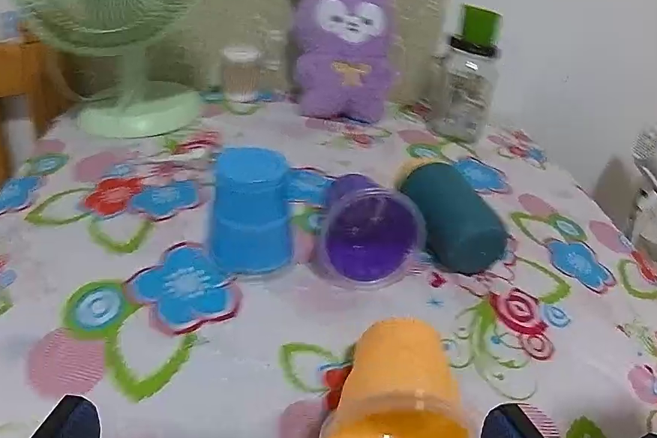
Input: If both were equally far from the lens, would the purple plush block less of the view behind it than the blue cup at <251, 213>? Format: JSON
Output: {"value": "no"}
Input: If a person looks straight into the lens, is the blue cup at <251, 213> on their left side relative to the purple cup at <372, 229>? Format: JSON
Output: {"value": "no"}
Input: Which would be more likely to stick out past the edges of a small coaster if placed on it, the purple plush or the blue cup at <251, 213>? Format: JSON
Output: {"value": "the purple plush"}
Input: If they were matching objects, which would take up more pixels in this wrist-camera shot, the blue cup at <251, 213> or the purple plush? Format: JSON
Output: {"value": "the blue cup"}
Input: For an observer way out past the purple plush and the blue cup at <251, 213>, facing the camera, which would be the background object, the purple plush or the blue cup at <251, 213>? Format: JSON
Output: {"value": "the blue cup"}
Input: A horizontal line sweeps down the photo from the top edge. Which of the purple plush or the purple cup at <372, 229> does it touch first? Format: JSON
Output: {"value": "the purple plush"}
